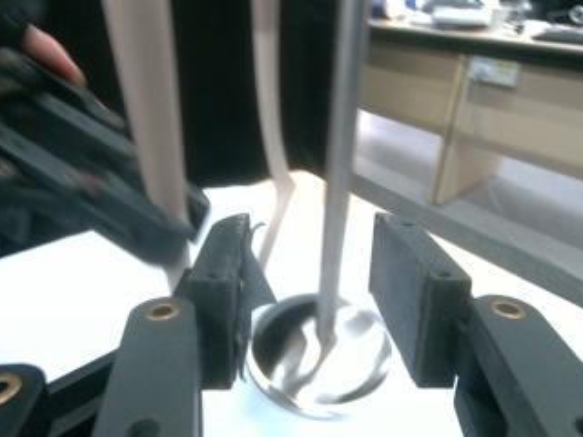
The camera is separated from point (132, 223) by 14 cm.
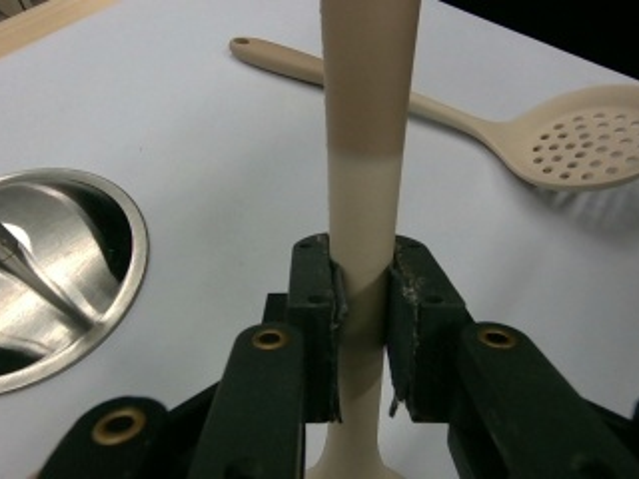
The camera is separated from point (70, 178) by 28 cm.
